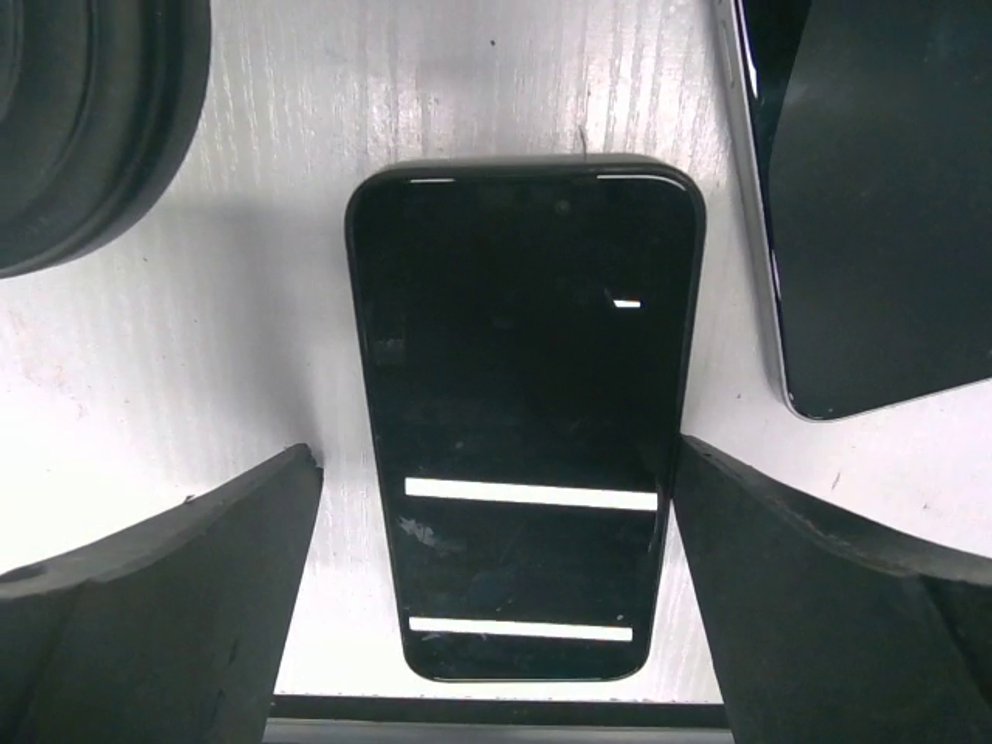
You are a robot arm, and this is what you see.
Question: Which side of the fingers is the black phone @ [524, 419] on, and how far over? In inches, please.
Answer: right 0.3

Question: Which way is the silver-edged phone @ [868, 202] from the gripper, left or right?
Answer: right

